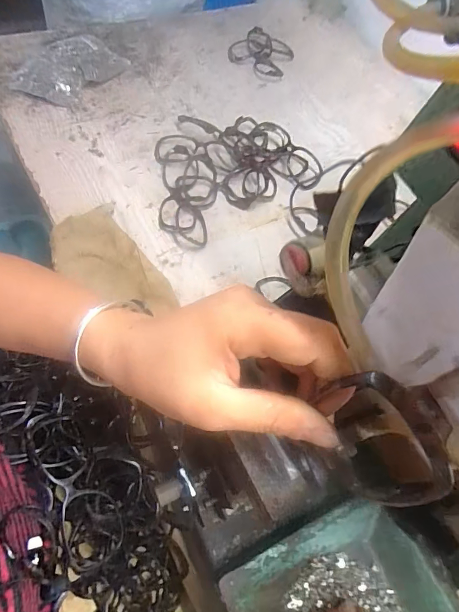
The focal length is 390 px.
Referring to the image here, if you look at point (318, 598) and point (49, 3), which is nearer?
point (318, 598)

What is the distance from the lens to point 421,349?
15.3 centimetres

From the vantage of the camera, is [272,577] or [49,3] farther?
[49,3]

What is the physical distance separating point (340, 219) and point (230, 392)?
0.094 meters

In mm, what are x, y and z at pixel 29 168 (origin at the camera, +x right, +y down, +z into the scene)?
(-293, -201, 539)

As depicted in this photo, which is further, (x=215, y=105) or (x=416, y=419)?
(x=215, y=105)

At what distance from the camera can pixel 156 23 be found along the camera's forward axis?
720mm

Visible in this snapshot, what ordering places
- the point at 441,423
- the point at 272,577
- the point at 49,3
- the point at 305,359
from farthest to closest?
the point at 49,3 > the point at 272,577 > the point at 305,359 > the point at 441,423

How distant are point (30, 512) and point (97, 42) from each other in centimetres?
69.7

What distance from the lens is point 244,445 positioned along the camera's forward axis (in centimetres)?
26.5

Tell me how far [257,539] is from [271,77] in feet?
2.436

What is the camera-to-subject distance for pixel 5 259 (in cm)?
30.7

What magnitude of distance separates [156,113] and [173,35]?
206 mm

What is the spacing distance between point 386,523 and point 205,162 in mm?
492

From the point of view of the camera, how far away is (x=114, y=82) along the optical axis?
637 mm

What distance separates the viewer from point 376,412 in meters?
0.192

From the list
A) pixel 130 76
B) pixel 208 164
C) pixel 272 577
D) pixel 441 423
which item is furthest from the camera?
pixel 130 76

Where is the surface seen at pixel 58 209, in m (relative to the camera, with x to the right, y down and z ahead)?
(-0.238, -0.133, 0.516)

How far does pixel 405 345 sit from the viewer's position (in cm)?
15.9

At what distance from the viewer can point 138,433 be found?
38.9 centimetres

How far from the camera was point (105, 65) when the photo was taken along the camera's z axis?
0.611 m

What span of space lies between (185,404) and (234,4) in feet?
3.018

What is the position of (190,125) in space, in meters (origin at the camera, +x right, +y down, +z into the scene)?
(-0.067, -0.295, 0.630)
